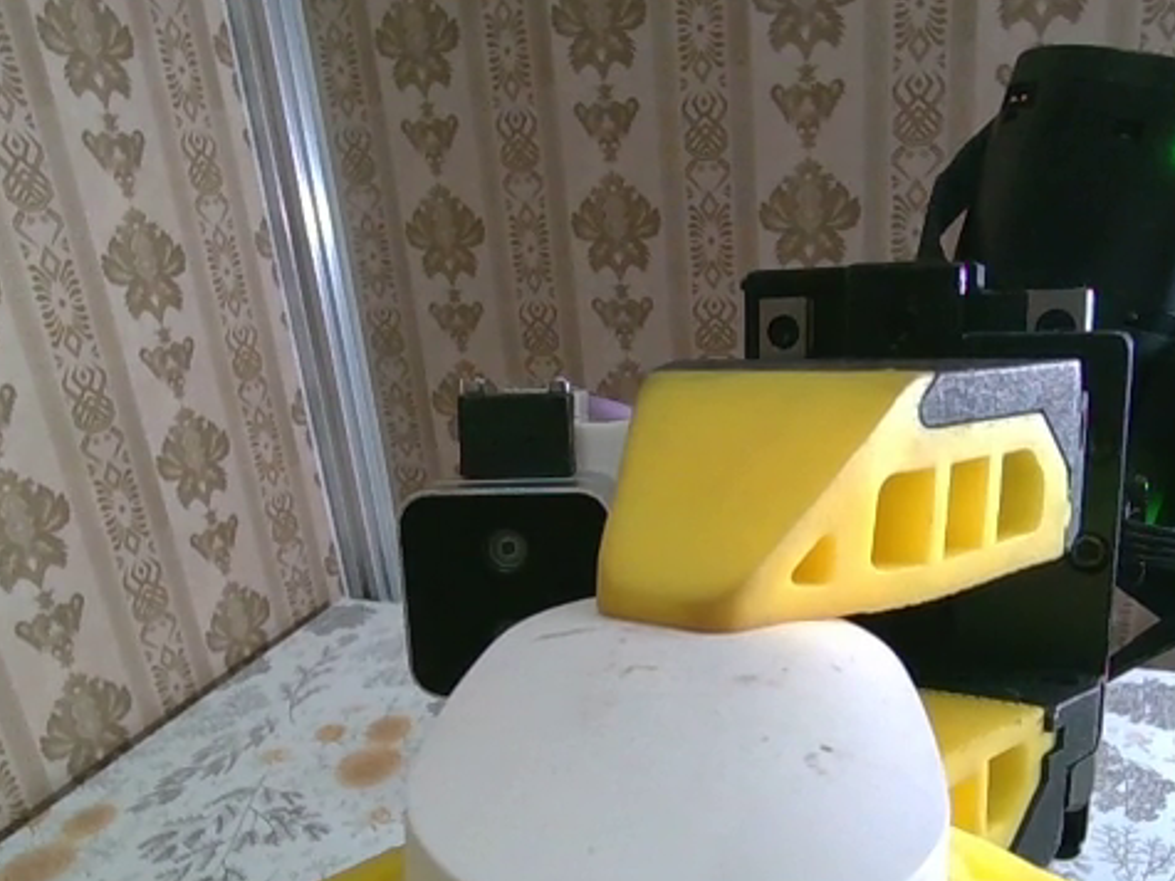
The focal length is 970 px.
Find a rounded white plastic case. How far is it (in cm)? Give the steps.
Position in the image: (679, 807)
Edges: (406, 864), (946, 864)
Apparent size = 946 - 406 = 540 px
True size ≈ 3.5 cm
Distance from the camera = focal length · true size / apparent size = 970 · 3.5 / 540 = 6.3 cm
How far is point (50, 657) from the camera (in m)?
0.592
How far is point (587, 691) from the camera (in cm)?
7.7
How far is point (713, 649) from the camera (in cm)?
8.4
